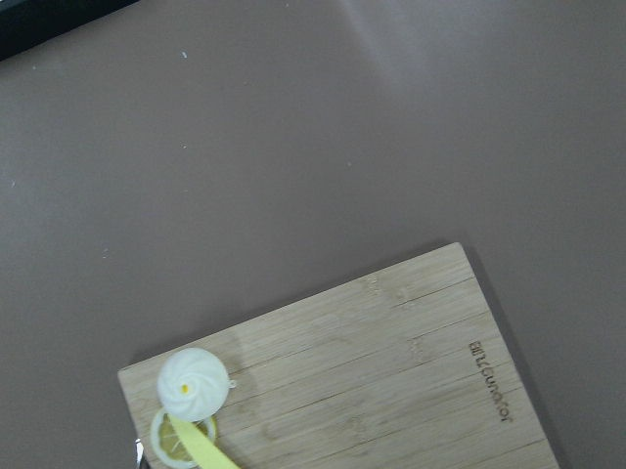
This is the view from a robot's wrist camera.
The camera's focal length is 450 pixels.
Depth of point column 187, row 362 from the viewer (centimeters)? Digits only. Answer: 37.4
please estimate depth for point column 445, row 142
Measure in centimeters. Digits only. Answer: 42.3
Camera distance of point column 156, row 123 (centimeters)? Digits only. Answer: 45.1
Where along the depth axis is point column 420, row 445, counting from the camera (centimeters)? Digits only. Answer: 38.2
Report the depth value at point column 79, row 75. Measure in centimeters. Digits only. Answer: 46.5
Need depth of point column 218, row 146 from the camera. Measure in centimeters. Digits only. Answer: 44.3
